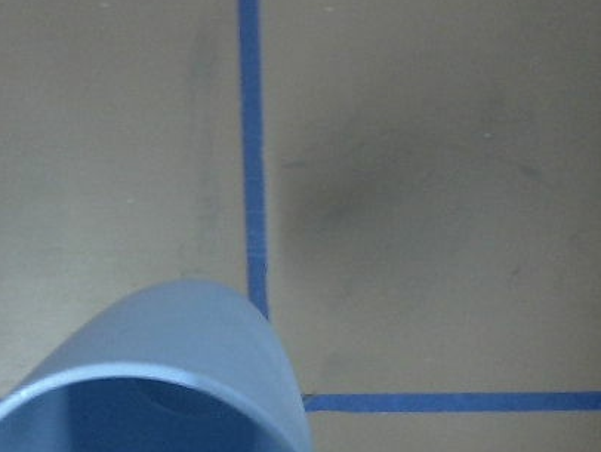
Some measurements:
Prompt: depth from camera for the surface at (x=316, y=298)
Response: 13.0 inches

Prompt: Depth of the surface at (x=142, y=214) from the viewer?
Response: 12.8 inches

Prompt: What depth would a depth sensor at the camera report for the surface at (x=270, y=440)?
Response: 8.2 inches

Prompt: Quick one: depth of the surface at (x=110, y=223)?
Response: 12.8 inches

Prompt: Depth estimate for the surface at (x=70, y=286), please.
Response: 12.9 inches

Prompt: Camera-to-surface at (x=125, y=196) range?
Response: 12.7 inches

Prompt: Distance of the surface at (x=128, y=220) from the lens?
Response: 12.8 inches

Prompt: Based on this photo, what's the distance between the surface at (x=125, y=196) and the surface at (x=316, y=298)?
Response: 4.1 inches

